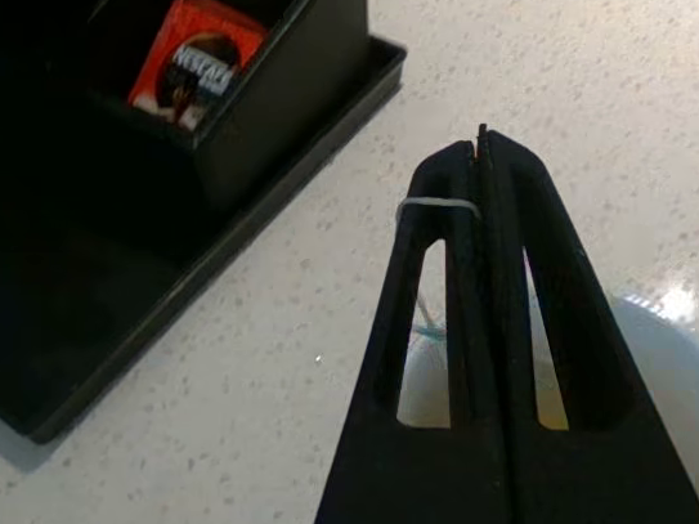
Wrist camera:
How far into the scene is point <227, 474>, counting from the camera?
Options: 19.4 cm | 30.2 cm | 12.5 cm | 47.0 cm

30.2 cm

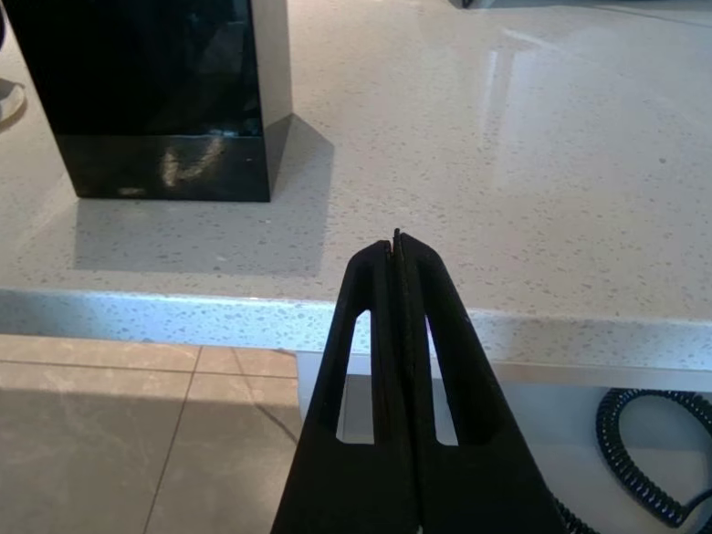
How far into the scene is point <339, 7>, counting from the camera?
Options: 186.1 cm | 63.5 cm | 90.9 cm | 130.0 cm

63.5 cm

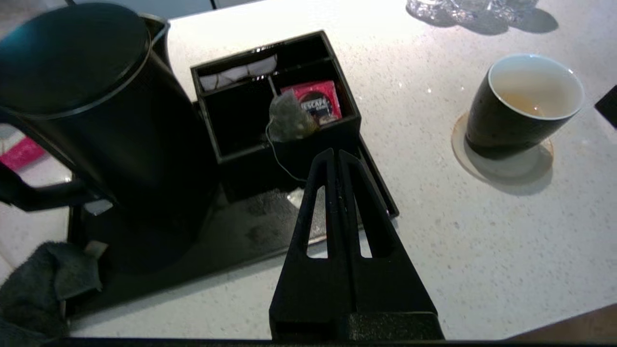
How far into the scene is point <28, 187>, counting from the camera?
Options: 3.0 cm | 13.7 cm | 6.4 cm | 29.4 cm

29.4 cm

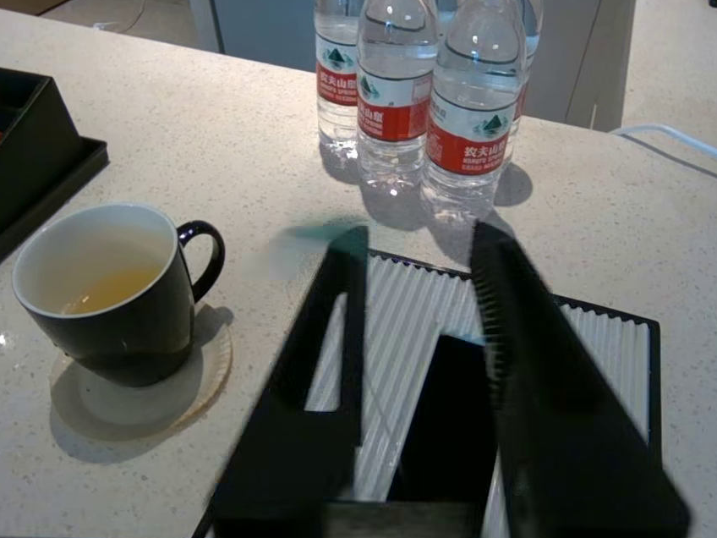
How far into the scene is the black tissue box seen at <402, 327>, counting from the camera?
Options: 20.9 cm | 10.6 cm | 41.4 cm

20.9 cm

